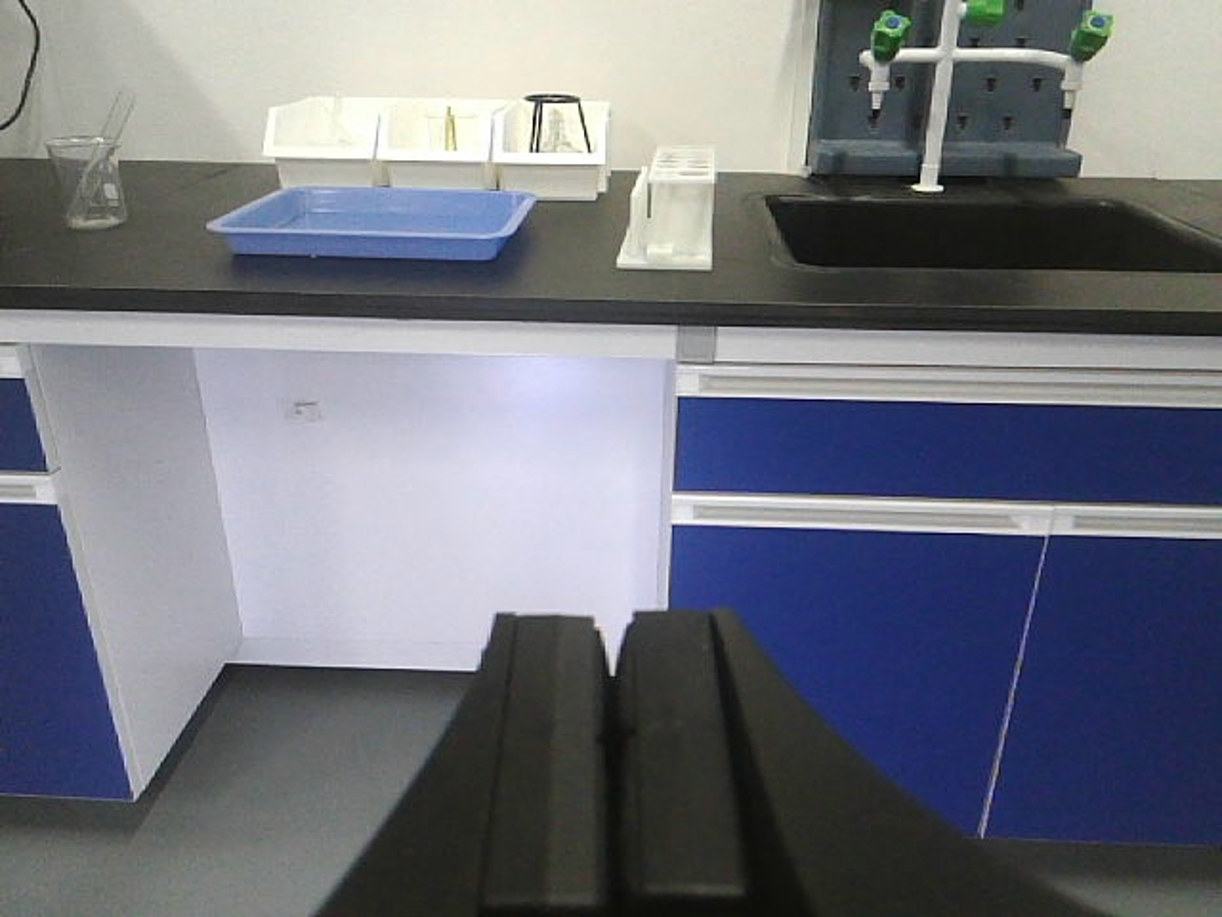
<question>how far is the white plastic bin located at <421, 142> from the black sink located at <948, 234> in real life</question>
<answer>0.794 metres</answer>
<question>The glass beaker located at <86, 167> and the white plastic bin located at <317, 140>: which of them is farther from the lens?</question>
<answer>The white plastic bin</answer>
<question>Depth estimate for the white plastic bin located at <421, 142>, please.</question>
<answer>1.445 metres</answer>
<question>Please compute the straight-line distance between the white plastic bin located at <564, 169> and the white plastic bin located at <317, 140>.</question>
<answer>0.416 metres</answer>
